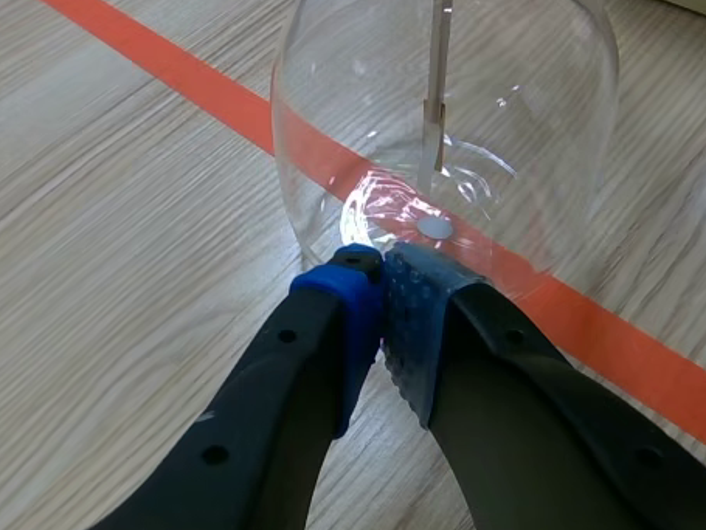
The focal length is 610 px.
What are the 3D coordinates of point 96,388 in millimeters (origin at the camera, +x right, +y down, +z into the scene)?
(-78, 38, 184)

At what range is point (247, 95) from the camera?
0.786 ft

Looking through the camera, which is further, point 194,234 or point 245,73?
point 245,73

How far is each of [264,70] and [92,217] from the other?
9.0 centimetres

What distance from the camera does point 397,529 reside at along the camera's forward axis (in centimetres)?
15.7

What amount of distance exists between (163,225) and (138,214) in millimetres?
11

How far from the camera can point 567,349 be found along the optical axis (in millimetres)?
176

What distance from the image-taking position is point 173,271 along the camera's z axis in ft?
0.663

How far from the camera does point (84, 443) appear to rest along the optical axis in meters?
0.176

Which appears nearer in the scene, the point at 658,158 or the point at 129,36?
the point at 658,158

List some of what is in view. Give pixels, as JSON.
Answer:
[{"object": "flask", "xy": [449, 140]}]

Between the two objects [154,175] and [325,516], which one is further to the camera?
[154,175]

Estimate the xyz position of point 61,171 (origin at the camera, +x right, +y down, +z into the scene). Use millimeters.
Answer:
(-112, -36, 230)

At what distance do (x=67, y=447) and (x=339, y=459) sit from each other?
8.0 centimetres

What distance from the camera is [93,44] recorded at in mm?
266

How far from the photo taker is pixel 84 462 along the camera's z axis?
17.3cm

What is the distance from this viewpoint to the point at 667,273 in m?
0.185

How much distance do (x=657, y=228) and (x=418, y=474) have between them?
0.352 ft
